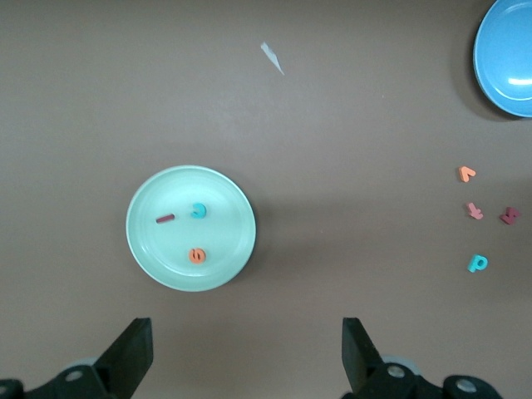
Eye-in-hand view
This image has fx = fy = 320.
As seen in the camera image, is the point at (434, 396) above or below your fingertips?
below
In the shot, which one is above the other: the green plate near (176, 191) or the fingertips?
the green plate near (176, 191)
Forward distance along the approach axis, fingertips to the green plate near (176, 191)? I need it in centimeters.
34.6
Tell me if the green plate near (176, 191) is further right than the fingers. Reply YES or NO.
NO
